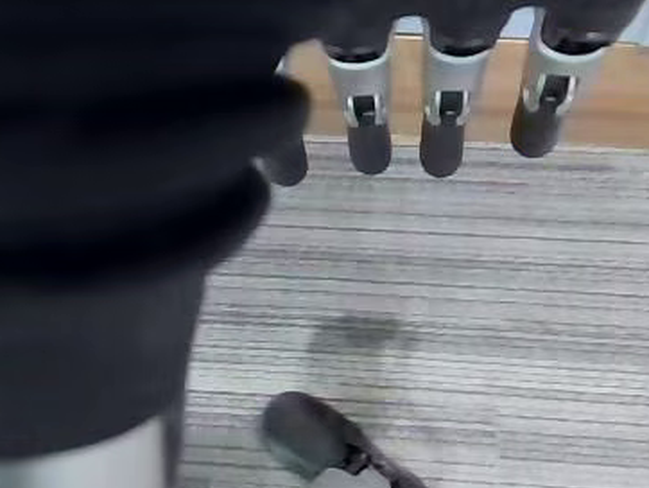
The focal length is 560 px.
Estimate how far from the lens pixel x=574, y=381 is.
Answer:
545 mm from the camera.
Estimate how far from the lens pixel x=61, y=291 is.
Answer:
63 mm from the camera.
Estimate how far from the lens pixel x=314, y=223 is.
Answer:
596 mm from the camera.
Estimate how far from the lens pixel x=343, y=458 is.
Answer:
510 mm from the camera.
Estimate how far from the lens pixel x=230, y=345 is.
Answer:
568 mm from the camera.
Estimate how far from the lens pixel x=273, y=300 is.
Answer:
576 mm from the camera.
